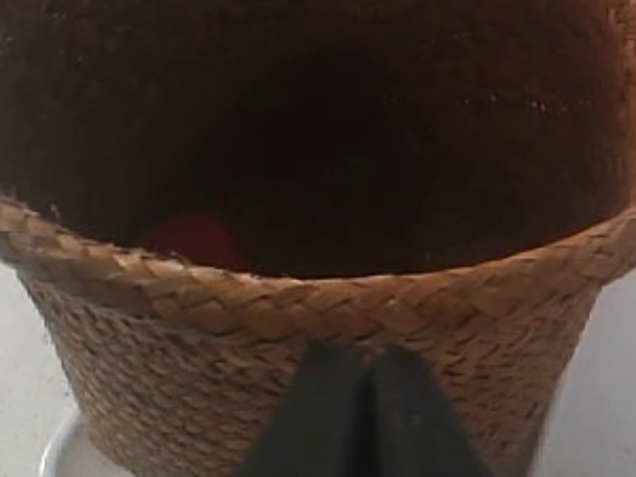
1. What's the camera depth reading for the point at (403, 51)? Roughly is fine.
Maybe 479 mm.
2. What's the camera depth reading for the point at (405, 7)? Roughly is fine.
Maybe 458 mm.
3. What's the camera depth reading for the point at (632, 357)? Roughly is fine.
Maybe 489 mm.
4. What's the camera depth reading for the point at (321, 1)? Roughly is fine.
Maybe 464 mm.
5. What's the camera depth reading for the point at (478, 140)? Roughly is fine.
Maybe 484 mm.
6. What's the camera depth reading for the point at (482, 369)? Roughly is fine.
Maybe 286 mm.
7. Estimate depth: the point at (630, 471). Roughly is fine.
Somewhere near 455 mm.
